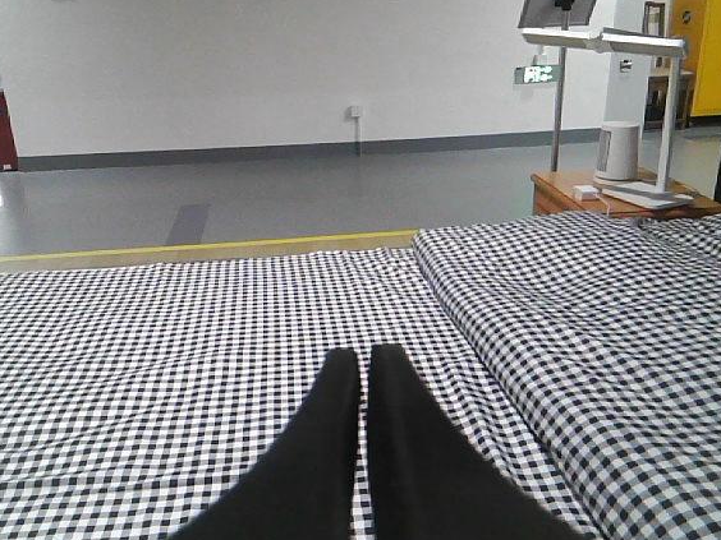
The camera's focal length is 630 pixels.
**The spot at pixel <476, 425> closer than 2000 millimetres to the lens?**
yes

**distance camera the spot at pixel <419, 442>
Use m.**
0.084 metres

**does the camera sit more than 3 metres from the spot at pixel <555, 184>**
no

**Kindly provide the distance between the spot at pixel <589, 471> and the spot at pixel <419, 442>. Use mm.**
715 millimetres

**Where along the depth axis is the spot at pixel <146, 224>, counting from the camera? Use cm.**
335.1 centimetres

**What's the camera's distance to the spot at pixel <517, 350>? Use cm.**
94.3 centimetres

